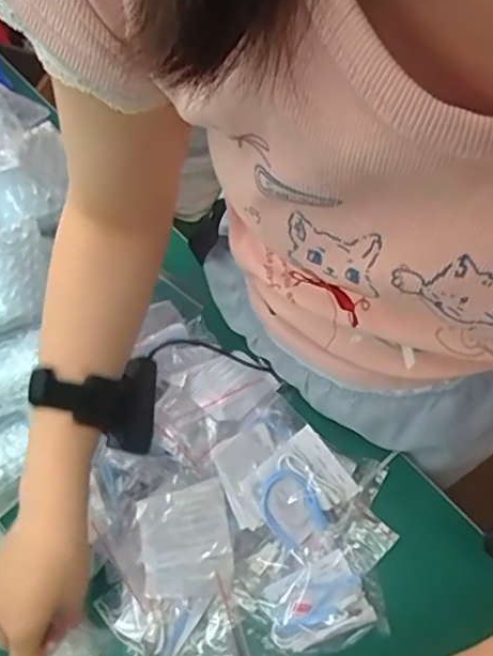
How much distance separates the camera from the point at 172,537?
1.482 feet

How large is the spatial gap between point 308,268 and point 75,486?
0.713 feet

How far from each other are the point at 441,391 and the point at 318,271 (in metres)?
0.20

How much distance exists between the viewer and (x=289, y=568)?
0.47 meters

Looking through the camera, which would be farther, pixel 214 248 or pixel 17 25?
pixel 214 248

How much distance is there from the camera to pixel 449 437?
0.46 metres

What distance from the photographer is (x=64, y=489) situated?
1.253ft

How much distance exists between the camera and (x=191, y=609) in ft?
1.51

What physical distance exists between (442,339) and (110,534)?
0.29 m

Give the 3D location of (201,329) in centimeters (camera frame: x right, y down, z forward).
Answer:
(-3.9, 0.2, 53.5)

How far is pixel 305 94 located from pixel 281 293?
179 mm

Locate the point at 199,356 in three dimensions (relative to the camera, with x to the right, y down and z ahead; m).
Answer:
(-0.041, 0.025, 0.527)

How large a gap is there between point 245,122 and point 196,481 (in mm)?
320

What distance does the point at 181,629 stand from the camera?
0.46 m

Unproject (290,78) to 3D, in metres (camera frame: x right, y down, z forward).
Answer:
(0.013, -0.072, 0.186)

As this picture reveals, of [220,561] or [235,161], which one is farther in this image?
[220,561]

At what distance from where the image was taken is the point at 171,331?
1.760 feet

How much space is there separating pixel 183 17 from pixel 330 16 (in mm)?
39

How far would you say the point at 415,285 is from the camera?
24.8 cm

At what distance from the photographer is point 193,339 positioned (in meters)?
0.53

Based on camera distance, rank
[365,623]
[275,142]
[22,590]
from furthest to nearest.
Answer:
[365,623], [22,590], [275,142]

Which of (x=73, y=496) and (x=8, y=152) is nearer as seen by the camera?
(x=73, y=496)

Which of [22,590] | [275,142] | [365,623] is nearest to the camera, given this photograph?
[275,142]
